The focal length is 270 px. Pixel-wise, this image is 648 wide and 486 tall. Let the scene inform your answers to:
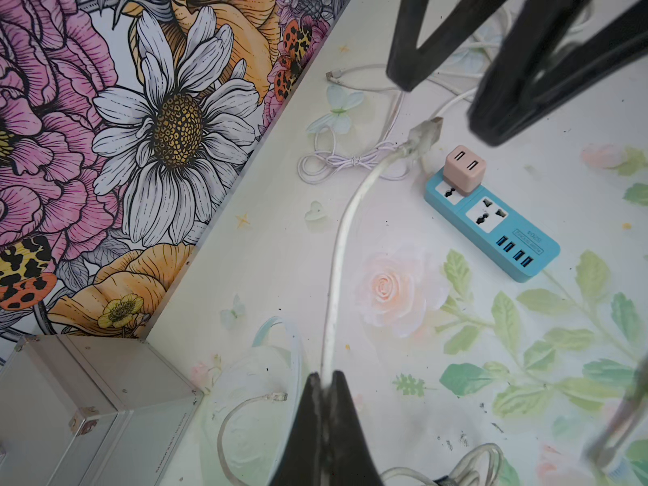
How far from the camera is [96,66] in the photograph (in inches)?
12.32

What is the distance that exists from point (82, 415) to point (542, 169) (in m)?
0.575

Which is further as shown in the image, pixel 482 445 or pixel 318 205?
pixel 318 205

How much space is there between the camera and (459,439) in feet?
0.969

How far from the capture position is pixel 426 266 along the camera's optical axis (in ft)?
1.187

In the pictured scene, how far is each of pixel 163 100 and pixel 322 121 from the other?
0.253 metres

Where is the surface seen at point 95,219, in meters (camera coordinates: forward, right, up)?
(0.371, -0.308, 0.030)

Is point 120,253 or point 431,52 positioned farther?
point 120,253

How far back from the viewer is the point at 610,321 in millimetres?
284

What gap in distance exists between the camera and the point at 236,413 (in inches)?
15.07

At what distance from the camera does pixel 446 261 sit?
356 millimetres

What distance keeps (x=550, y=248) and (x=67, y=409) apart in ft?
1.697

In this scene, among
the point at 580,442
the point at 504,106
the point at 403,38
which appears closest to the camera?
the point at 504,106

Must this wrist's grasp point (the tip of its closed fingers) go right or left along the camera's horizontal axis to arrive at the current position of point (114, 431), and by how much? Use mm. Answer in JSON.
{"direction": "left", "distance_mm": 218}

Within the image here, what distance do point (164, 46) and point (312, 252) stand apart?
0.328 meters

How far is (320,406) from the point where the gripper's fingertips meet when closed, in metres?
0.015

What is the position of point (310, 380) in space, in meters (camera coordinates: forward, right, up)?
(0.091, -0.004, -0.042)

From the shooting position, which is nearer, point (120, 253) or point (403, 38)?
point (403, 38)

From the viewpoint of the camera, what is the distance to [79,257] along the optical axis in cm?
37.2

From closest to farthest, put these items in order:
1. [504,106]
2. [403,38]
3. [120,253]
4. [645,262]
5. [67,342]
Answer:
1. [504,106]
2. [403,38]
3. [645,262]
4. [67,342]
5. [120,253]

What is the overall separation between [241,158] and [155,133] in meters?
0.167

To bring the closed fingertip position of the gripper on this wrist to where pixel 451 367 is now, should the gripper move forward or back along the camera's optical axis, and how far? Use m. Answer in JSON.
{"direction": "forward", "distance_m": 0.221}

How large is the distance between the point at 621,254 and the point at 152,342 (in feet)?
2.142

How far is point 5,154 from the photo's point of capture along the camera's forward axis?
283 mm

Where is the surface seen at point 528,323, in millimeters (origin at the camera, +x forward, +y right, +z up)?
(307, 231, -85)

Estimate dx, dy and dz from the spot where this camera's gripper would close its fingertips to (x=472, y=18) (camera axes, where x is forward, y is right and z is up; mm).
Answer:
(17, 62, 138)

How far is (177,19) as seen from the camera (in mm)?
358
